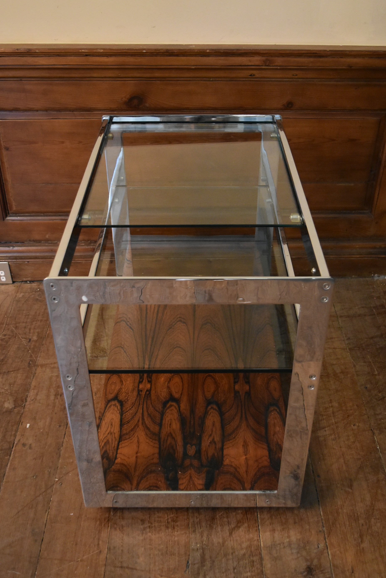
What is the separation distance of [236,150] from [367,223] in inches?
30.1

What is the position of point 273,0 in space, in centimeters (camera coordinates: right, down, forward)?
(24, -86, 153)

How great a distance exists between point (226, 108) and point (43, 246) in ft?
2.66

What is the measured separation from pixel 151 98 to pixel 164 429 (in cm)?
104

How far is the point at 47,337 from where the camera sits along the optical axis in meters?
1.67

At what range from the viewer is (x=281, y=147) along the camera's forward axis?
1259 millimetres

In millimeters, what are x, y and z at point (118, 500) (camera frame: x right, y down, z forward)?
(-165, 465, 1139)

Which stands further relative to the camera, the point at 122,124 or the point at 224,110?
the point at 224,110

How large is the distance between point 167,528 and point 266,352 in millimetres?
450

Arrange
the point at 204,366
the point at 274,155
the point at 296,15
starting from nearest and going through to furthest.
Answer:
1. the point at 204,366
2. the point at 274,155
3. the point at 296,15

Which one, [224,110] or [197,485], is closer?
[197,485]

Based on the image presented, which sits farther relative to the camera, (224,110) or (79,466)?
(224,110)

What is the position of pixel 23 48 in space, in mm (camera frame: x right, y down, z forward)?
(-505, -715, 1536)

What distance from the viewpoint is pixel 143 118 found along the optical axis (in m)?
1.41

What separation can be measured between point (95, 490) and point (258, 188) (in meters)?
0.76

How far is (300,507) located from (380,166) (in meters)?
1.17

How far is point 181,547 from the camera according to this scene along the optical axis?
3.58 feet

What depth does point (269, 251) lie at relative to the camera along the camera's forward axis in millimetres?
1126

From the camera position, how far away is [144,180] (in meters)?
1.23

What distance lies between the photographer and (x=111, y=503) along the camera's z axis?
1142mm

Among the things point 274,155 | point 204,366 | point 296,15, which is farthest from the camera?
point 296,15

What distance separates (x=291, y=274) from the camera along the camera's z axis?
1062mm

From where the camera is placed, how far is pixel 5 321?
1.74 m
